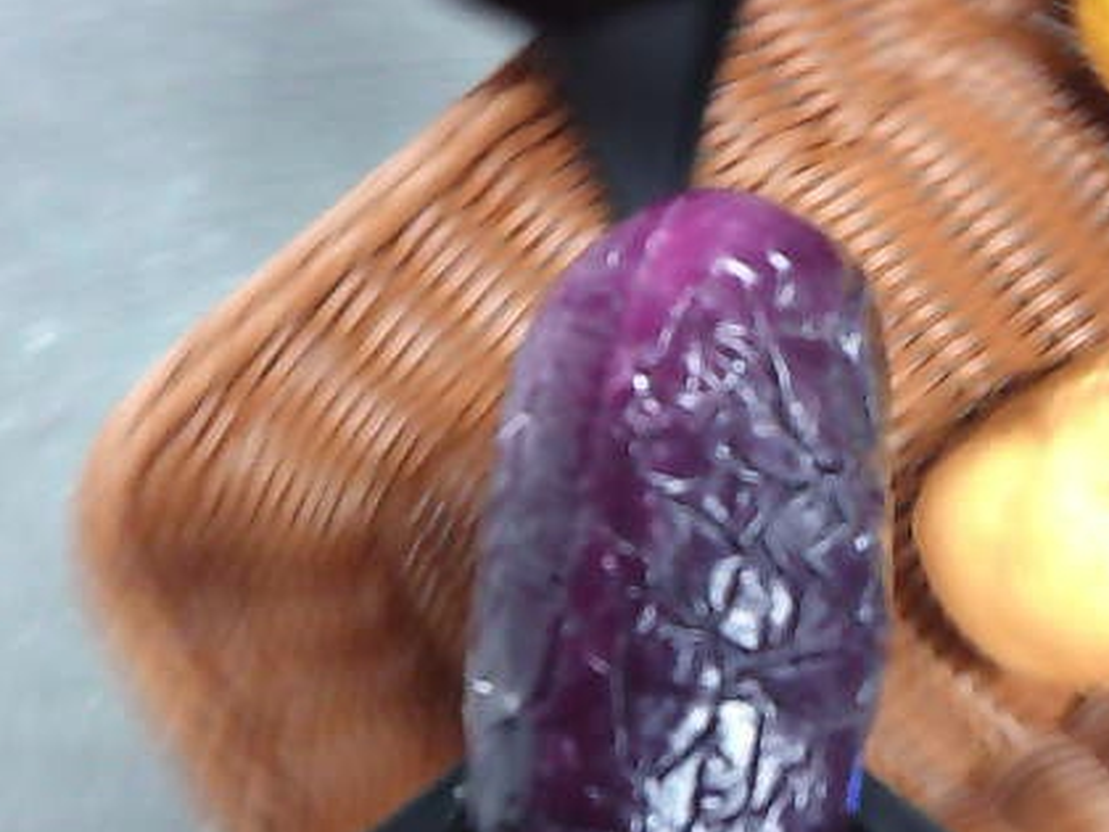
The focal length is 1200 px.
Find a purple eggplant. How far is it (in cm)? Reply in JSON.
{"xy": [674, 661], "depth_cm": 8.5}
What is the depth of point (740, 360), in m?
0.091
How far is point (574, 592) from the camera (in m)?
0.088
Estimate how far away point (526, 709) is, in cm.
8.8
